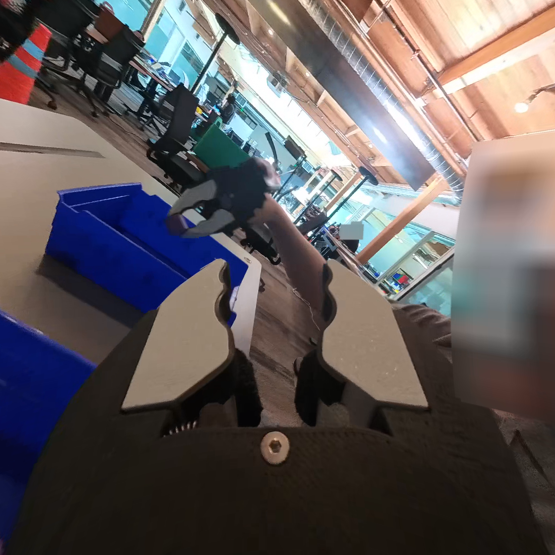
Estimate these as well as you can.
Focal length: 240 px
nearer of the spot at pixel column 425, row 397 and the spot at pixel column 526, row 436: The spot at pixel column 425, row 397
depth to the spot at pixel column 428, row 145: 3.5m
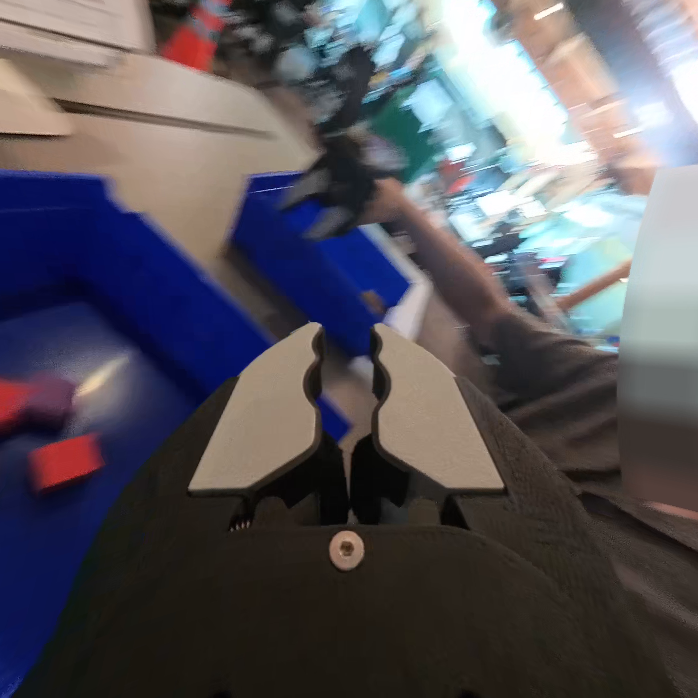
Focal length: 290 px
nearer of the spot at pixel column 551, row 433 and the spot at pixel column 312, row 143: The spot at pixel column 551, row 433
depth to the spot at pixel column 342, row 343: 0.5m
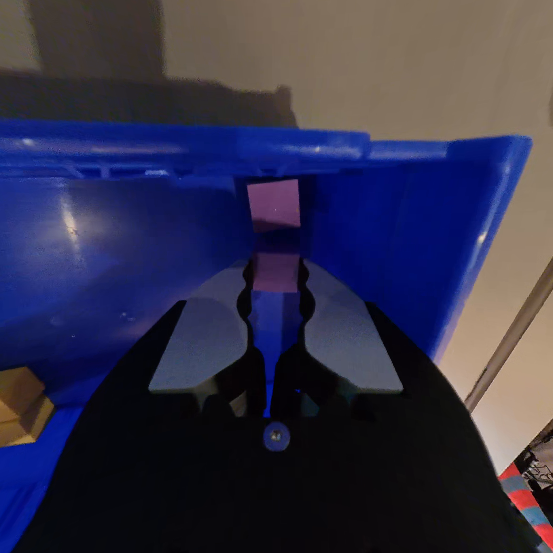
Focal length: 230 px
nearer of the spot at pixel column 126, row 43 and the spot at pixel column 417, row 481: The spot at pixel column 417, row 481
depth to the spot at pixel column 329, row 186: 0.1m
